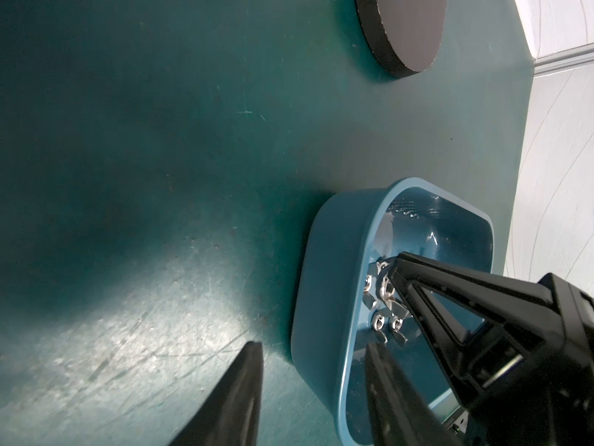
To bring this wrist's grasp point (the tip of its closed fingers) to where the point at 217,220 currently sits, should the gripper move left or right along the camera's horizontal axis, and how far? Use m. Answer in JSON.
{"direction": "left", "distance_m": 0.052}

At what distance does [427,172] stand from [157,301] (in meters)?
0.283

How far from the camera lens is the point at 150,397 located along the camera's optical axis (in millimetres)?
136

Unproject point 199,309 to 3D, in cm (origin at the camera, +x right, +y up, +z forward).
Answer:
(-5.4, -4.5, 14.6)

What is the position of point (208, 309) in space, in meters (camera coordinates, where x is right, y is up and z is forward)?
(-0.050, -0.046, 0.149)

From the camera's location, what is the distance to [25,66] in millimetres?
98

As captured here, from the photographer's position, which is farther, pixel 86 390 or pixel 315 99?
pixel 315 99

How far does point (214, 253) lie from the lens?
147 mm

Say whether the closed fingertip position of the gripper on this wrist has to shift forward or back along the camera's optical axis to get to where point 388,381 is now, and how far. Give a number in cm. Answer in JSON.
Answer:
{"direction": "back", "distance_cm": 2.4}

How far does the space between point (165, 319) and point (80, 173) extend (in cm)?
7.4

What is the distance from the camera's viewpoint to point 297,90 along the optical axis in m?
0.166

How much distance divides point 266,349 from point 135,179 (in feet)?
0.413

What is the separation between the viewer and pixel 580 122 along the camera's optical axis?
1.675 ft

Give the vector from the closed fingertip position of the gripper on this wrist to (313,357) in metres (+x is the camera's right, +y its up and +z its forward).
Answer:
(0.003, -0.028, 0.056)

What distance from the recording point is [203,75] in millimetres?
132

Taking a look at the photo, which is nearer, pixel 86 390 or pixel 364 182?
pixel 86 390

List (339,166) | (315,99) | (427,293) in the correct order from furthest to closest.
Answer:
1. (339,166)
2. (315,99)
3. (427,293)

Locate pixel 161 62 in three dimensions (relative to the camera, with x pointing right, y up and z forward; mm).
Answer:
(-63, 71, 122)

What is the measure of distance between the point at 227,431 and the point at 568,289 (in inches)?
7.43

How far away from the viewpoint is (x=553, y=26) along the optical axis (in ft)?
1.601

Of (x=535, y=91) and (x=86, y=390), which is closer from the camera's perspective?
(x=86, y=390)

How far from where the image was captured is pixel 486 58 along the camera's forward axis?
0.359 metres

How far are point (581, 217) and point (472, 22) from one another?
1.647 ft

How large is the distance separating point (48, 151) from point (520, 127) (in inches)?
29.47

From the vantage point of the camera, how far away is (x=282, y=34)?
155 millimetres

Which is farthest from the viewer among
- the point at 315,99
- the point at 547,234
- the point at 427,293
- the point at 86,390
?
the point at 547,234

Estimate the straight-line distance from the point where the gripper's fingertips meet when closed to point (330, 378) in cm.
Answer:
5.3
